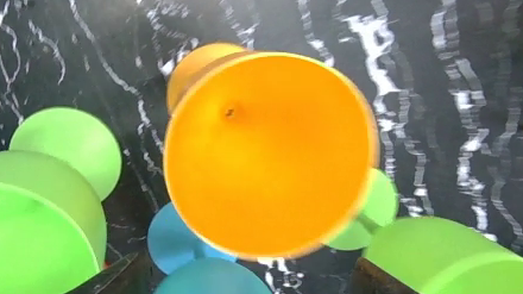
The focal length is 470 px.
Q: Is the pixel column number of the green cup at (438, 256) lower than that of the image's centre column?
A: no
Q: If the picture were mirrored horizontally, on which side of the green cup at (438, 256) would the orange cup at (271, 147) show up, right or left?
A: right
